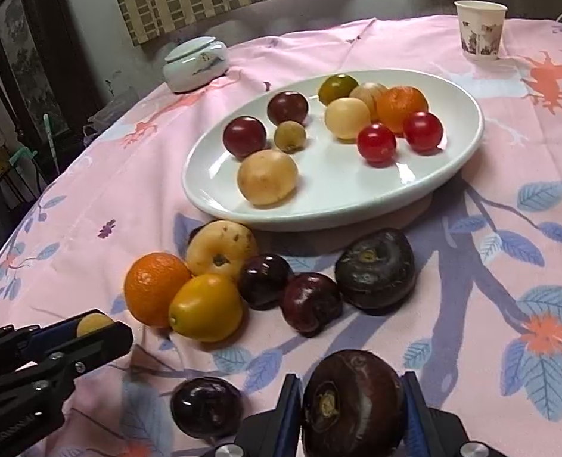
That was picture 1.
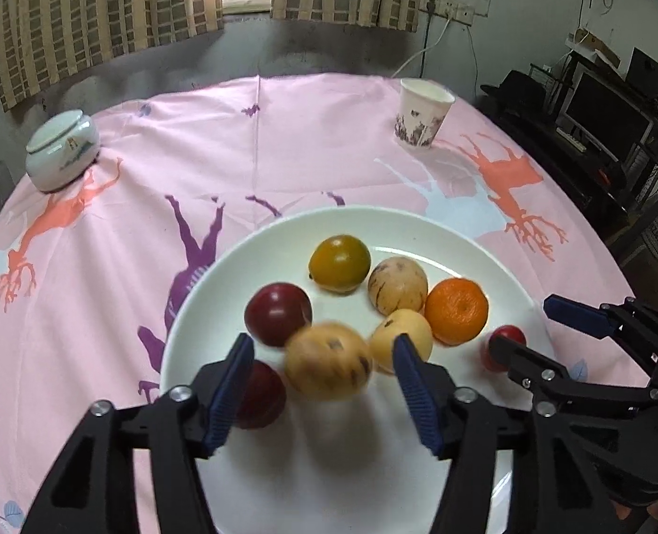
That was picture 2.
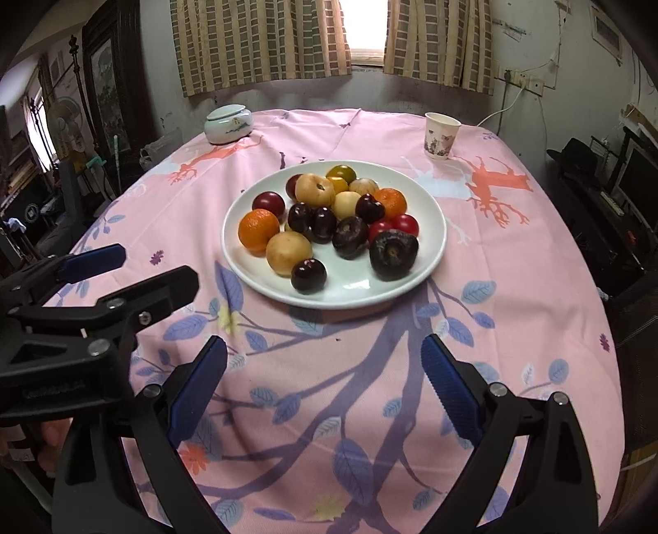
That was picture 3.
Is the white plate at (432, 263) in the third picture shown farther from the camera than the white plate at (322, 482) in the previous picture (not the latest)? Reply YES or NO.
YES

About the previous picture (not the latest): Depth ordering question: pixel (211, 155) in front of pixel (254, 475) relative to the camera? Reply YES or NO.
NO

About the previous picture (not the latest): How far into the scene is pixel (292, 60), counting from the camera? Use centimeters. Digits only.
80

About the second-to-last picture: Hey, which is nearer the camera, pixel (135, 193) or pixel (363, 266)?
pixel (363, 266)

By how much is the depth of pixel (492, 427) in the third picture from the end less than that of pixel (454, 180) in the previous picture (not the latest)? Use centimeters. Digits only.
19

